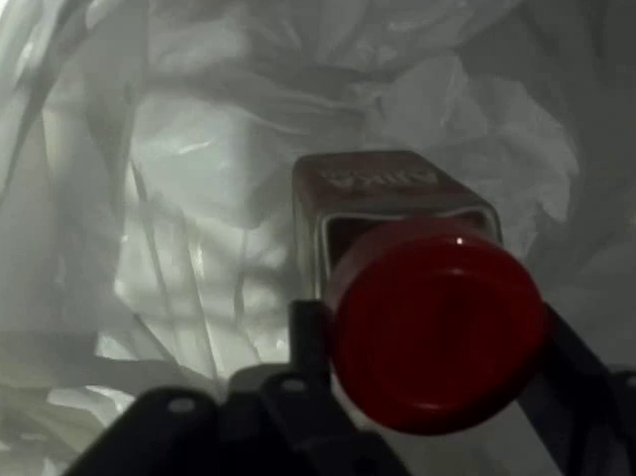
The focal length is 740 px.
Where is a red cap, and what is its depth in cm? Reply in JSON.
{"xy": [434, 304], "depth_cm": 14.8}
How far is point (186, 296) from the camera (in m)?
0.278
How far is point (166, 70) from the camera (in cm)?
25.6
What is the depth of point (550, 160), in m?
0.268
